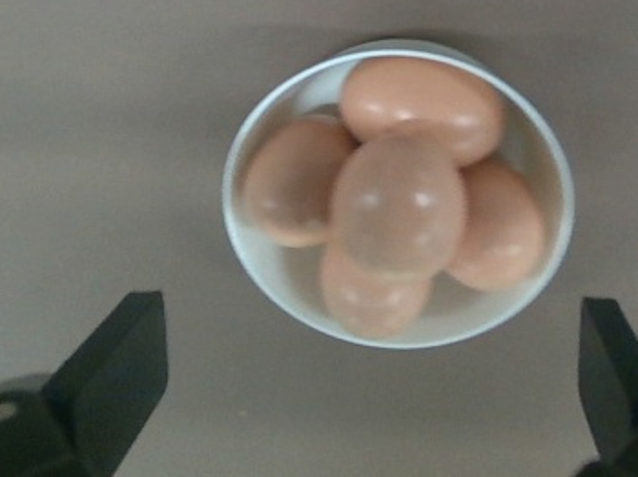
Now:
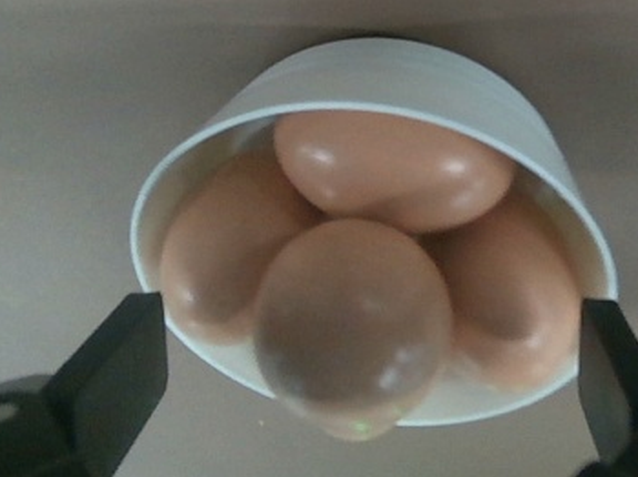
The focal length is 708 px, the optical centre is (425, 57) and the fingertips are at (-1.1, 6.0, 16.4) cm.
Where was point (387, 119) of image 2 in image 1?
[430, 65]
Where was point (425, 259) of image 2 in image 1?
[450, 169]
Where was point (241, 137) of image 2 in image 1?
[304, 107]
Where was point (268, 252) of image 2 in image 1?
[333, 167]
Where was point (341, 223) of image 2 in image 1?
[391, 138]
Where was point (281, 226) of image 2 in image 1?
[338, 153]
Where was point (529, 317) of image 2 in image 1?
[512, 232]
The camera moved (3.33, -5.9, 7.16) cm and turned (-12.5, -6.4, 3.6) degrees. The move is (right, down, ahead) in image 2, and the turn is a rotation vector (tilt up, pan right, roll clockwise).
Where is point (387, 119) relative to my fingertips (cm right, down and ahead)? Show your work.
Match in image 1: (430, 65)
Lens distortion: small
Without the rotation = (430, 65) rotated by (12.5, 6.4, -3.6) degrees = (506, -95)
Parallax in y = -95 - 119 = -214 px
Pixels from centre = -95 - 57 = -152 px
Depth = (focal length * move down - pixels from centre * move ahead) / parallax = (708 * (-5.9) - (-152) * 7.16) / (-214) = (-4177.2 - (-1088.32)) / (-214) = -3088.88 / (-214) = 14.4 cm
Right of the camera = (x - centre x) * depth / focal length = (387 - 425) * 14.4 / 708 = -0.8 cm
Down from the camera = (y - centre y) * depth / focal length = (119 - 57) * 14.4 / 708 = 1.3 cm
Offset = (right, down, depth) - fingertips = (-0.8, 1.3, 14.4) - (-1.1, 6.0, 16.4) = (0.3, -4.7, -2.0) cm
Would the fingertips close on that exact spot? no
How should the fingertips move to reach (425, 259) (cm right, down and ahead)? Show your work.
Match in image 1: (450, 169)
Lens distortion: small
Without the rotation = (450, 169) rotated by (12.5, 6.4, -3.6) degrees = (532, 10)
Parallax in y = 10 - 259 = -249 px
Pixels from centre = 10 - 57 = -47 px
Depth = (focal length * move down - pixels from centre * move ahead) / parallax = (708 * (-5.9) - (-47) * 7.16) / (-249) = (-4177.2 - (-336.52)) / (-249) = -3840.68 / (-249) = 15.4 cm
Right of the camera = (x - centre x) * depth / focal length = (425 - 425) * 15.4 / 708 = 0.0 cm
Down from the camera = (y - centre y) * depth / focal length = (259 - 57) * 15.4 / 708 = 4.4 cm
Offset = (right, down, depth) - fingertips = (0.0, 4.4, 15.4) - (-1.1, 6.0, 16.4) = (1.1, -1.6, -1.0) cm
Would the fingertips close on that exact spot? maybe
